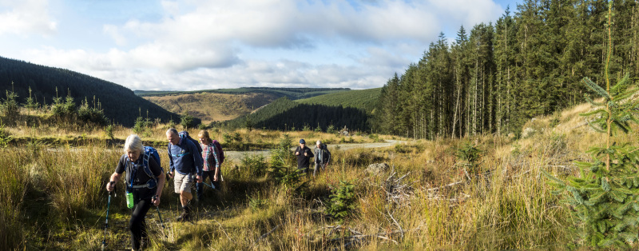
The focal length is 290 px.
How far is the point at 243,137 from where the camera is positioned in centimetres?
2000

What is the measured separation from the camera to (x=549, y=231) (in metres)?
3.34

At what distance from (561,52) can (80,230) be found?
33706 millimetres

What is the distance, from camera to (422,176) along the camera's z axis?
257 inches

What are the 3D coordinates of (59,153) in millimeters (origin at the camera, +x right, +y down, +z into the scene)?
(-5753, 627, 6332)

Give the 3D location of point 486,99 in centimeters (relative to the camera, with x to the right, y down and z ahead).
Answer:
(1971, -307, 3388)

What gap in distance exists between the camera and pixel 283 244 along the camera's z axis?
12.4ft

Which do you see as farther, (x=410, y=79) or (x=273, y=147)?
(x=410, y=79)

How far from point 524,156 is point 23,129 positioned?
19.8 metres

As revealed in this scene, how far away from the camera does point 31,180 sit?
17.1 ft

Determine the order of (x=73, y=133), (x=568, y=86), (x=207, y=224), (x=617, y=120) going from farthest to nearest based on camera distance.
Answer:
1. (x=568, y=86)
2. (x=73, y=133)
3. (x=207, y=224)
4. (x=617, y=120)

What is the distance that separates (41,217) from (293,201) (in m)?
4.16

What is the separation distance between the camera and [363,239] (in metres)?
3.71

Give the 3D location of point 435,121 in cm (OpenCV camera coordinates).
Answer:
(1651, -62, 4066)

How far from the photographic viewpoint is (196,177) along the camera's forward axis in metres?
5.51

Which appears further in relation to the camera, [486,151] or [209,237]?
[486,151]

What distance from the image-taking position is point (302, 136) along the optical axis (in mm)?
24844

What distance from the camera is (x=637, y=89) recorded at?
2.35m

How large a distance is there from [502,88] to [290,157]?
26.9m

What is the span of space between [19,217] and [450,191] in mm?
6387

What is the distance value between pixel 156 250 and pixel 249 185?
3.68 m

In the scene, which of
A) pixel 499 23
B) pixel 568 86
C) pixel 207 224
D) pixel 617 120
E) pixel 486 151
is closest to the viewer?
pixel 617 120

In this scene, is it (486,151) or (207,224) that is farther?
(486,151)
